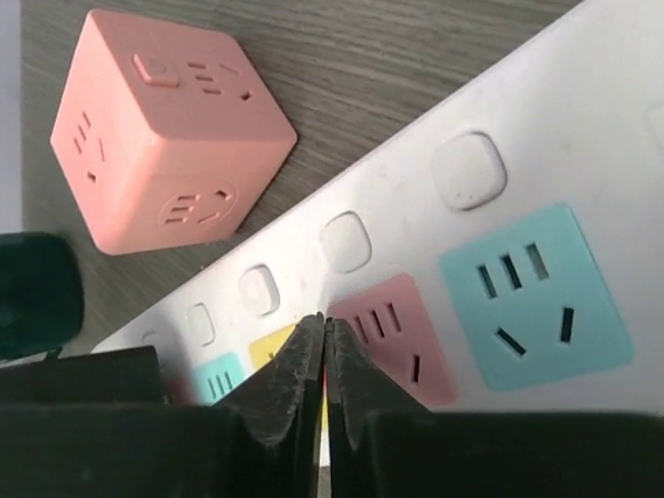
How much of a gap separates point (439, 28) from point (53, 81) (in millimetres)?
283

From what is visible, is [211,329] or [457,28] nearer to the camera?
[457,28]

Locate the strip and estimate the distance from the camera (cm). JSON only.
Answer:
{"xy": [549, 199], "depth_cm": 10.5}

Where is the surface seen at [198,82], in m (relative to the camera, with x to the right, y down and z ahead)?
(-0.045, -0.055, 0.180)

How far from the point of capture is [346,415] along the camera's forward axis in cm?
7.9

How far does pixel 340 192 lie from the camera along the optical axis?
14.4 centimetres

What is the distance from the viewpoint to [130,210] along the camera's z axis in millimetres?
174

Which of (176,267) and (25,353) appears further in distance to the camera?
(25,353)

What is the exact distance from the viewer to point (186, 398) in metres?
0.212

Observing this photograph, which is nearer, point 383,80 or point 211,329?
point 383,80

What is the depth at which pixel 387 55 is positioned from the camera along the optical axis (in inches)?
6.52

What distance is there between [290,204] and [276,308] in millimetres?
51

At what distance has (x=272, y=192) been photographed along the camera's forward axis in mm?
209

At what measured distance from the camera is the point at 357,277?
0.470 feet

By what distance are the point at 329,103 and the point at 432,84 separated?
0.134 ft

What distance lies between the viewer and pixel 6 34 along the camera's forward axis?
0.423 metres

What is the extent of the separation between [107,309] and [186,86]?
0.667ft

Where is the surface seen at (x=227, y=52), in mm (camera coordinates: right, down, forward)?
(-39, -73, 202)
